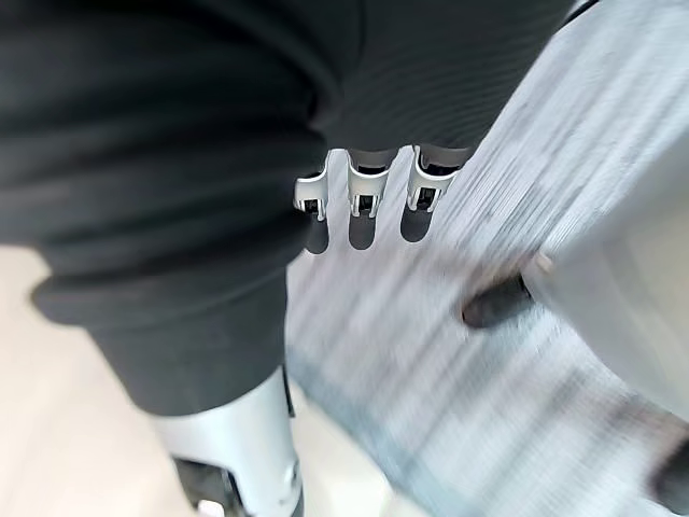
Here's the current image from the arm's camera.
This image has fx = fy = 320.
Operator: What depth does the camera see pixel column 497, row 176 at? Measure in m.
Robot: 0.596 metres
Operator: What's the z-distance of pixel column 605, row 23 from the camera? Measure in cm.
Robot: 54.6 centimetres
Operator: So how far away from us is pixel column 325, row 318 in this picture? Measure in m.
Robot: 0.706 metres
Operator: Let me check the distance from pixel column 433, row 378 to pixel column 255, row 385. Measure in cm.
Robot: 60.0 centimetres
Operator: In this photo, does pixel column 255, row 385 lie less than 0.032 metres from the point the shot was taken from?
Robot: no
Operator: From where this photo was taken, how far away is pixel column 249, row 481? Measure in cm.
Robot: 7.2 centimetres
